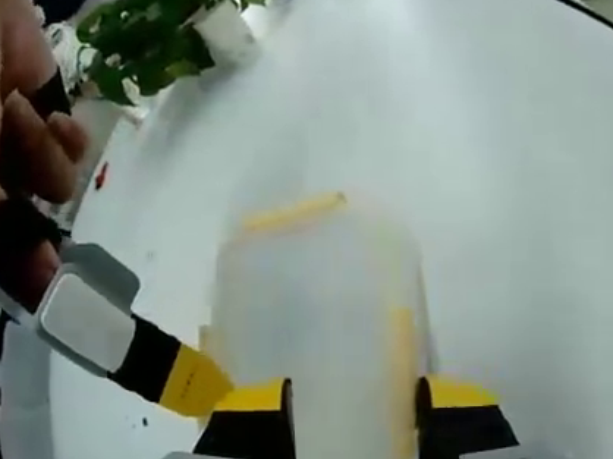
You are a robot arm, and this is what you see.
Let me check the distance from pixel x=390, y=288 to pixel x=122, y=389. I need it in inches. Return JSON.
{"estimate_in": 14.2}
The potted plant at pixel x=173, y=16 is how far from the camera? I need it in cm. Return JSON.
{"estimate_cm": 35.9}
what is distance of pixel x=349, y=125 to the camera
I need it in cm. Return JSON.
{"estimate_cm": 27.0}
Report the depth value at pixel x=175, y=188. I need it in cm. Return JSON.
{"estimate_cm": 40.2}
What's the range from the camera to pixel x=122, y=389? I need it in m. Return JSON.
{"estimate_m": 0.311}
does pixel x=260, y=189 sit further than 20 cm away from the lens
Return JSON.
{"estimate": true}
